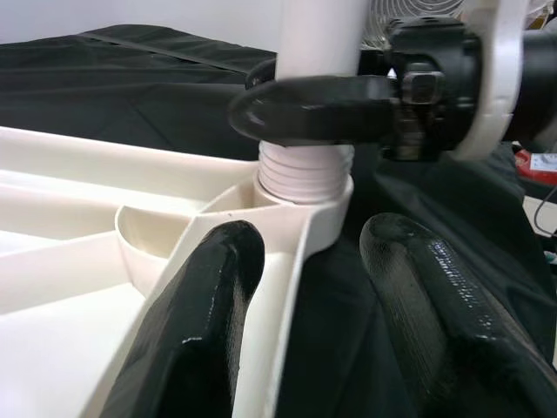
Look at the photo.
the spot at (341, 189)/the spot at (424, 260) farther from lens: the spot at (341, 189)
estimated 3D distance, the spot at (403, 62) to the spot at (341, 189): 7.5 centimeters
farther of the spot at (526, 95) and the spot at (259, 247): the spot at (526, 95)
point-to-point distance the spot at (424, 260)–the spot at (540, 137): 11.5 centimeters
